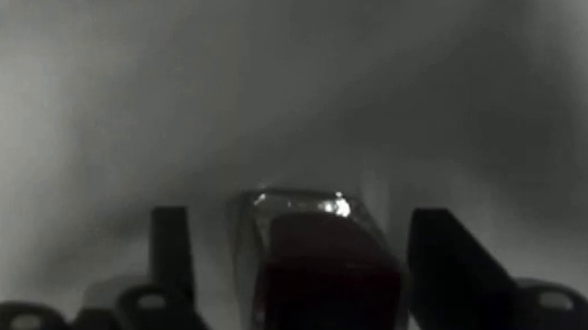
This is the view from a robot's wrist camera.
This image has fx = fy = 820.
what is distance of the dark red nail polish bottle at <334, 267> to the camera 14.2 cm
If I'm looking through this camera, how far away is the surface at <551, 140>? 18.6 cm
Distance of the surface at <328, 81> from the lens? 17.7 cm
